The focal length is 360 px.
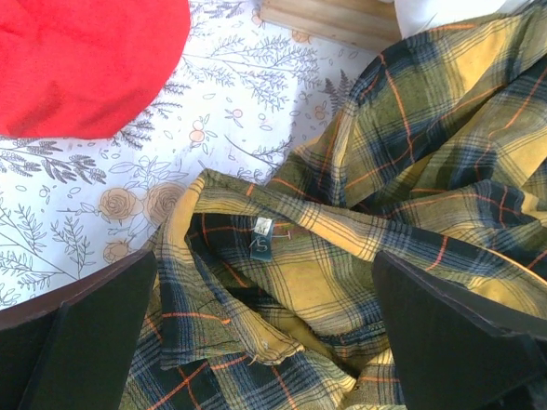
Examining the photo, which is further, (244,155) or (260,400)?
(244,155)

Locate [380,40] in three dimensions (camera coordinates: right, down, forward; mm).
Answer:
(102, -157, 346)

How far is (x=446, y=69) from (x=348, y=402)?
0.804ft

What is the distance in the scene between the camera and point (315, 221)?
0.23 meters

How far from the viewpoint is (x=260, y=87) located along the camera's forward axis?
13.26 inches

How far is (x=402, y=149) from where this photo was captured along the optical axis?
0.31 m

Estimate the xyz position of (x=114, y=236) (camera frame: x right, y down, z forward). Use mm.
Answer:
(-128, 26, 290)

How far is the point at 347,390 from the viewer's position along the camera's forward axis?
0.23 m

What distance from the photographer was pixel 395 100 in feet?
0.99

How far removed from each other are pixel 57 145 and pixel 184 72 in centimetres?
12.3

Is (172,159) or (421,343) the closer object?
(421,343)

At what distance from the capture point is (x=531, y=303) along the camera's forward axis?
8.73 inches

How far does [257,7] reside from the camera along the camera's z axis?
0.35 m

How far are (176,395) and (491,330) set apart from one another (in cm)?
20.5

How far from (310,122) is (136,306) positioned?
0.839 ft

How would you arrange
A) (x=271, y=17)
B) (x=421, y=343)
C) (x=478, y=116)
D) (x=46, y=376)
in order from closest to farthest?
(x=46, y=376) → (x=421, y=343) → (x=478, y=116) → (x=271, y=17)

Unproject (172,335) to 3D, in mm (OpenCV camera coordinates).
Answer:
(-60, 77, 211)

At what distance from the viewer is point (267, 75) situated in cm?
34.0

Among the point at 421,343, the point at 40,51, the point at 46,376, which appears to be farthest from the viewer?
the point at 40,51

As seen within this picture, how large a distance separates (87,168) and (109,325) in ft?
0.73

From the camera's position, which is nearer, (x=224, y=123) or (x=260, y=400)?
(x=260, y=400)

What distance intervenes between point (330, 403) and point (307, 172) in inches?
6.76

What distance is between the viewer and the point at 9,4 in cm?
26.6
